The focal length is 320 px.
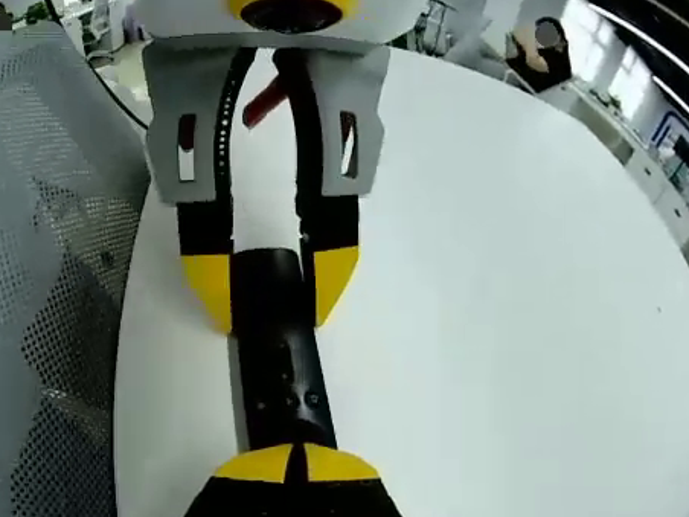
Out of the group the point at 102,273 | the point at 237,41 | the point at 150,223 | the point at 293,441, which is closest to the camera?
the point at 237,41

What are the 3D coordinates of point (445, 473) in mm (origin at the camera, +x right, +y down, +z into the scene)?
(59, 111, 137)

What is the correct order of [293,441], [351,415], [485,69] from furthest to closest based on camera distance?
[485,69] > [351,415] > [293,441]

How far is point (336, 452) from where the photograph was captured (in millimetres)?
96

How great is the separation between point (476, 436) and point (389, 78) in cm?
48.0

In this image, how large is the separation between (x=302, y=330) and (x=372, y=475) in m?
0.09

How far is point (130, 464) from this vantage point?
103mm

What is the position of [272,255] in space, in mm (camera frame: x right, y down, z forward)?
(-43, -2, 187)

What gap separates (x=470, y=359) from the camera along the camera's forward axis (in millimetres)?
182

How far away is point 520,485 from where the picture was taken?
0.14m

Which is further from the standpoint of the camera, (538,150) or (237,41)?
(538,150)

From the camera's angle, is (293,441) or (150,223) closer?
(293,441)

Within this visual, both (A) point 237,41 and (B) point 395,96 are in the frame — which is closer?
(A) point 237,41

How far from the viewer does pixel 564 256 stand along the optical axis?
275mm

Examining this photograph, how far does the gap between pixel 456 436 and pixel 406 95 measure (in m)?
0.42

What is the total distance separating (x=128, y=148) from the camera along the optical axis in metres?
0.20

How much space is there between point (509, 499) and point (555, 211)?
1.035 feet

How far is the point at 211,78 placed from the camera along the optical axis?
10.2 centimetres

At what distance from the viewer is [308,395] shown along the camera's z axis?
0.14m

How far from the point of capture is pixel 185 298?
0.16m

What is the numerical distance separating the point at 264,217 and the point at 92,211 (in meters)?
0.12

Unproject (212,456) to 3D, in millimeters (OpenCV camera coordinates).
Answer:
(-58, 92, 119)

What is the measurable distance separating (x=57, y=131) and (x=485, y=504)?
35.2 cm
